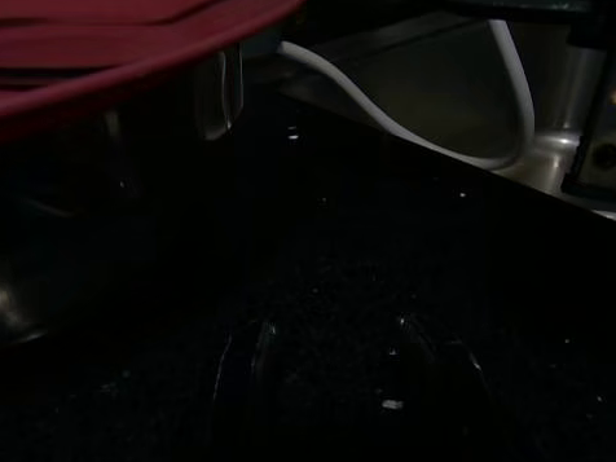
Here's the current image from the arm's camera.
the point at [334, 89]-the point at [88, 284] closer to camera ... The point at [88, 284].
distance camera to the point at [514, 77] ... 36 centimeters.
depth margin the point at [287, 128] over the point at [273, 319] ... 9 centimeters.
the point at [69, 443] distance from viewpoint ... 10 centimeters.
